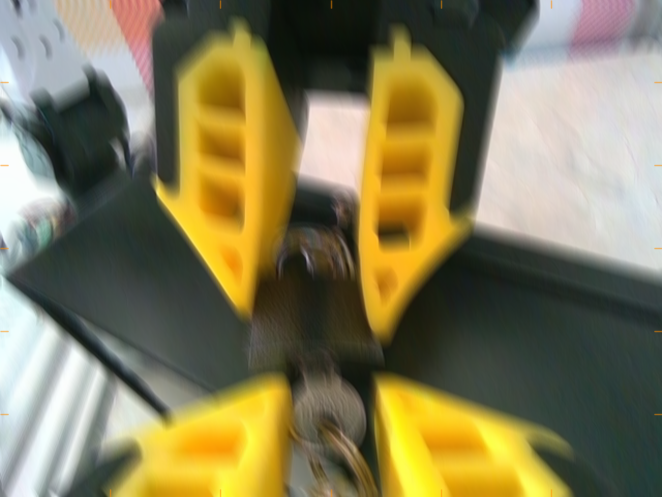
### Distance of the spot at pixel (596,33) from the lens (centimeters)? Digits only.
66.1

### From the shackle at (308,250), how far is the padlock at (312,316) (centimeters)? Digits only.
3.3

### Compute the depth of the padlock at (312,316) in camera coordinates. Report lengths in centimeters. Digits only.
9.8

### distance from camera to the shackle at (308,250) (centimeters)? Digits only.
12.7

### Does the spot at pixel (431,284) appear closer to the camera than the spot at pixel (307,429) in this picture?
No.

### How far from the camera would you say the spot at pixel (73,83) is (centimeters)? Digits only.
33.1

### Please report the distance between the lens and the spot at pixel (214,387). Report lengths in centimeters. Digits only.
10.8

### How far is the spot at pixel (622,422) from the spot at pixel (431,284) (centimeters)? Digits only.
5.6

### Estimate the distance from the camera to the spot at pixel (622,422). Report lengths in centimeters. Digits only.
9.3

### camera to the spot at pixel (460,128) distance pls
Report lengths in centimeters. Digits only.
8.4

